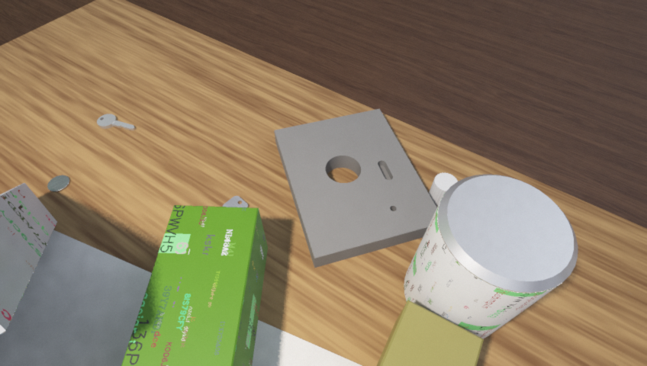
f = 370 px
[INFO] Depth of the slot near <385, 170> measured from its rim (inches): 0.3 inches
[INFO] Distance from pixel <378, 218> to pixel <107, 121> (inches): 11.9 inches
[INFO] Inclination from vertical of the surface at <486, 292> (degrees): 0 degrees
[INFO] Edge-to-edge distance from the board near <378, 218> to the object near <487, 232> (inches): 0.6 inches
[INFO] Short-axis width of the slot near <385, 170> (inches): 0.3 inches
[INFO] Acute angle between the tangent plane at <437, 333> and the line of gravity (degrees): 90 degrees
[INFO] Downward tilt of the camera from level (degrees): 53 degrees
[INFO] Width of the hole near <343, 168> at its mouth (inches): 1.3 inches
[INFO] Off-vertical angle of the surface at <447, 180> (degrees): 90 degrees
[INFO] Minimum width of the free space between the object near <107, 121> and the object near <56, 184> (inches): 2.6 inches
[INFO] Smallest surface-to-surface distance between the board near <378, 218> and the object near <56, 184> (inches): 7.8 inches
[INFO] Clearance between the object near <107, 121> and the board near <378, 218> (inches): 5.9 inches
